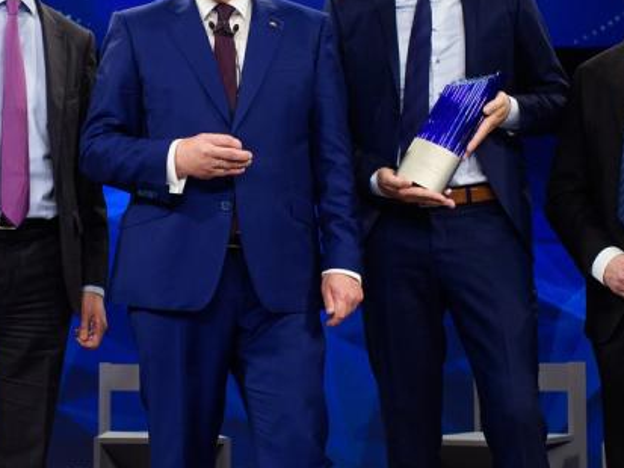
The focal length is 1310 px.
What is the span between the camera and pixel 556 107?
115 inches

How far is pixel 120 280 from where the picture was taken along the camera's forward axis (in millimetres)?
2553

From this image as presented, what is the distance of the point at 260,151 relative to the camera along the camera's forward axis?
8.34 feet

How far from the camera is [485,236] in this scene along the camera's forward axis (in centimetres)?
275

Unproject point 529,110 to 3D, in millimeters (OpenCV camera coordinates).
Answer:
(465, -264, 2830)

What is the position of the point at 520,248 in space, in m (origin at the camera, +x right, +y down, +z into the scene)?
(0.44, 0.03, 2.79)

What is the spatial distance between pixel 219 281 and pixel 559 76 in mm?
958

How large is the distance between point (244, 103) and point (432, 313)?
616 mm

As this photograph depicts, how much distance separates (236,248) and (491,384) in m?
0.62

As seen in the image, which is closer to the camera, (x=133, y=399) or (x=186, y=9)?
(x=186, y=9)

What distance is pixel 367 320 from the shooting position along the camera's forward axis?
2860mm

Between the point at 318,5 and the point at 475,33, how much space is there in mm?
3246

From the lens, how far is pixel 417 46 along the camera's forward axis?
2.83 metres

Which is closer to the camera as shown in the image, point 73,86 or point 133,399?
point 73,86

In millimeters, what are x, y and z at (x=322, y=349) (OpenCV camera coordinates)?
(20, 227, 2594)

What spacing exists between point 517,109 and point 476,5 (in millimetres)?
257

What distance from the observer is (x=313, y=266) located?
2.57 metres

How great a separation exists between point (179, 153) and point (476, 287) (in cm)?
71

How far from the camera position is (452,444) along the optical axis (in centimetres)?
475

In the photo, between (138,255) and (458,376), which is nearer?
(138,255)

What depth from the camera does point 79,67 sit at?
115 inches
